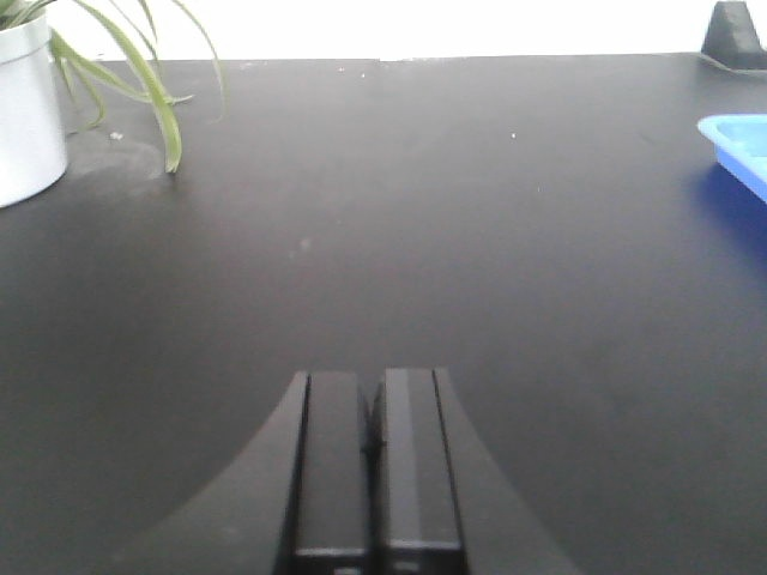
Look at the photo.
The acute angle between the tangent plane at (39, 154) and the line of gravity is 1°.
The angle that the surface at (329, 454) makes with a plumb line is 75°.
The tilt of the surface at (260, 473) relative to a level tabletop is 22°.
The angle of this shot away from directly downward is 53°.
